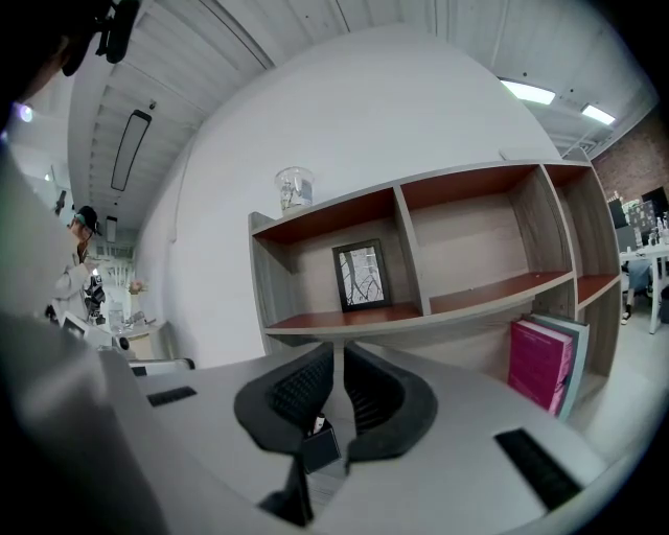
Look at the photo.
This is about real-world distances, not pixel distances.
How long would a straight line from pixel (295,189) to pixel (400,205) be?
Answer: About 221 millimeters.
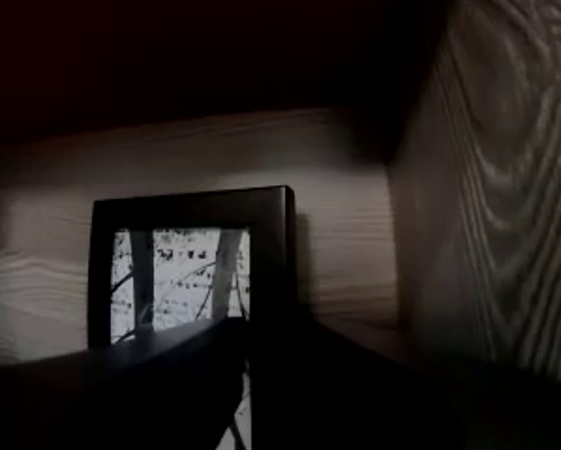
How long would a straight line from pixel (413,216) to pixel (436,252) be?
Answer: About 22 millimeters.
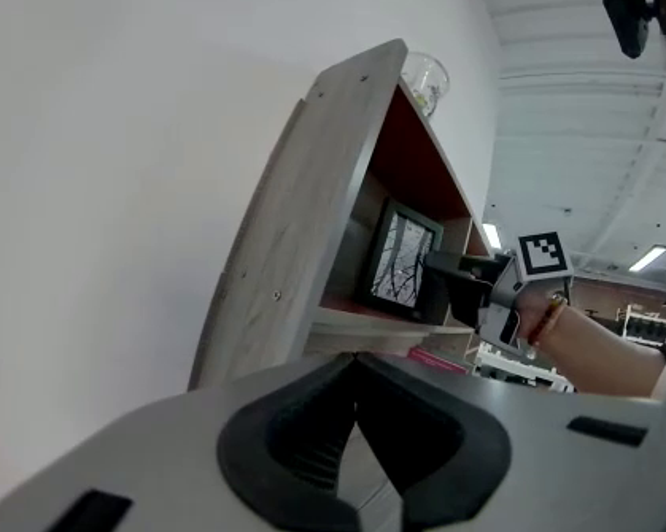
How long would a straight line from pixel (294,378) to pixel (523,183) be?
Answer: About 3553 millimeters.
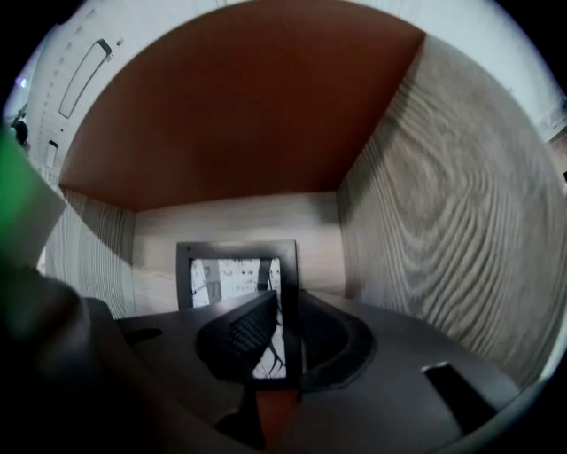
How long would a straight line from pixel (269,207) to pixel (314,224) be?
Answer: About 48 millimeters.
